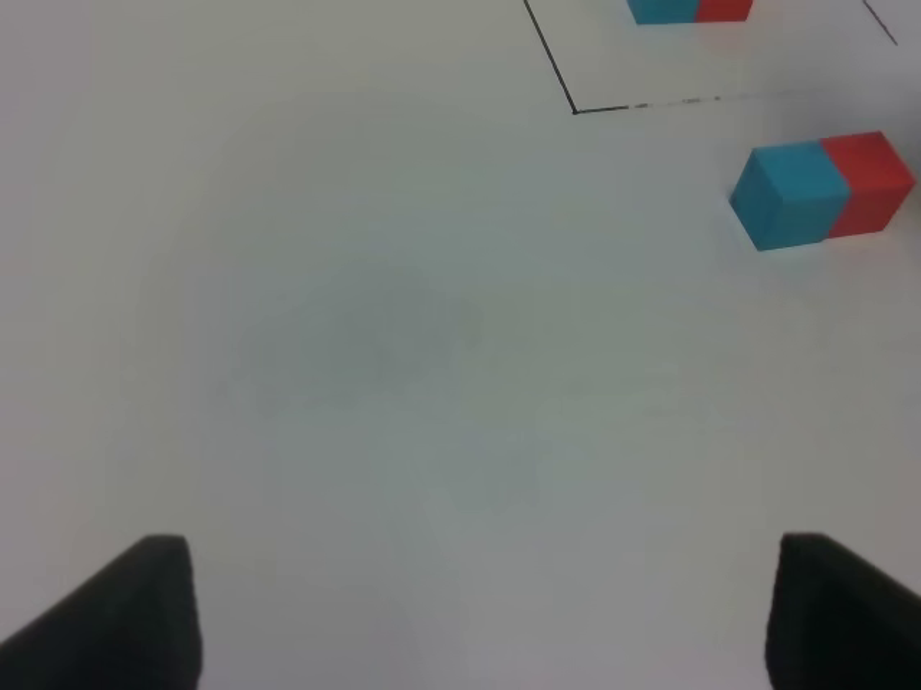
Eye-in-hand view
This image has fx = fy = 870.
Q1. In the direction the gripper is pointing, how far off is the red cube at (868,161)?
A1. Around 36.0 cm.

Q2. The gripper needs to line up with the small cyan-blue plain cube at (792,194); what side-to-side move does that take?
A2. Right by 16.1 cm.

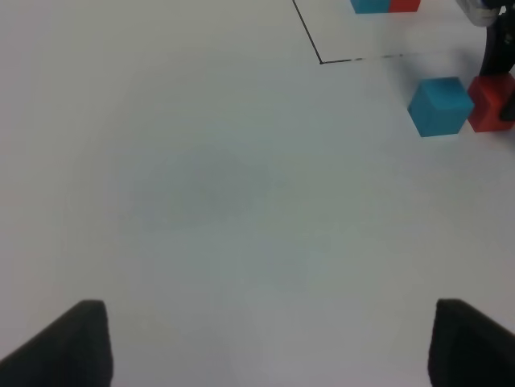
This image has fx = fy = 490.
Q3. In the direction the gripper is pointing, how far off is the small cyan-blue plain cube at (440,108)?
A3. Around 33.4 cm.

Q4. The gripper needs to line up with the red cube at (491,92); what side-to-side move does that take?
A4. Right by 21.2 cm.

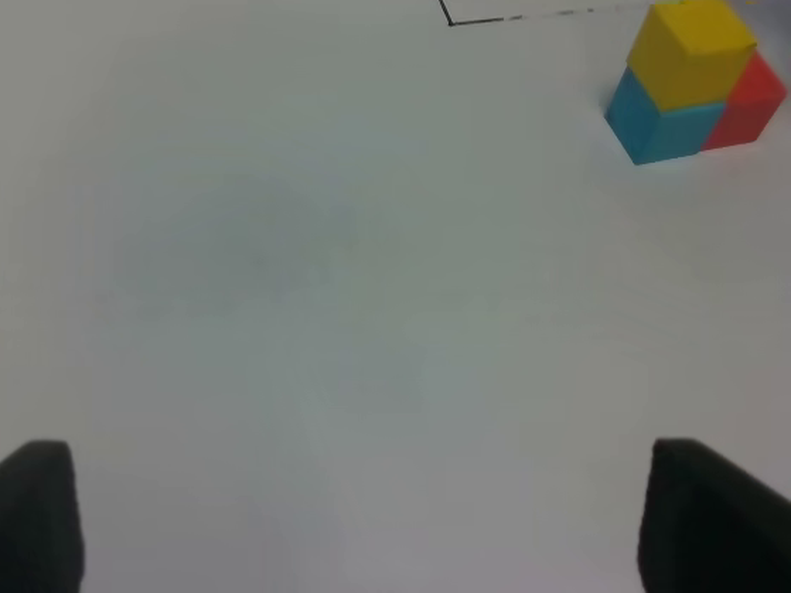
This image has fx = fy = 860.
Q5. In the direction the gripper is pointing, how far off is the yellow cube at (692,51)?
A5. Around 31.1 cm.

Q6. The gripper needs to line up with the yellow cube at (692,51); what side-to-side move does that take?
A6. Right by 16.2 cm.

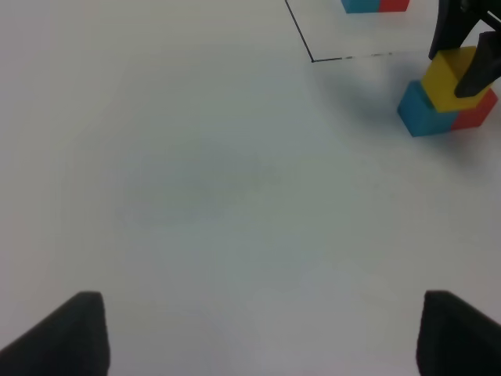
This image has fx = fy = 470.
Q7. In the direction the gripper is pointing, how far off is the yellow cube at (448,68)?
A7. Around 31.2 cm.

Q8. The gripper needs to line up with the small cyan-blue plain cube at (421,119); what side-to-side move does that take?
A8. Right by 15.6 cm.

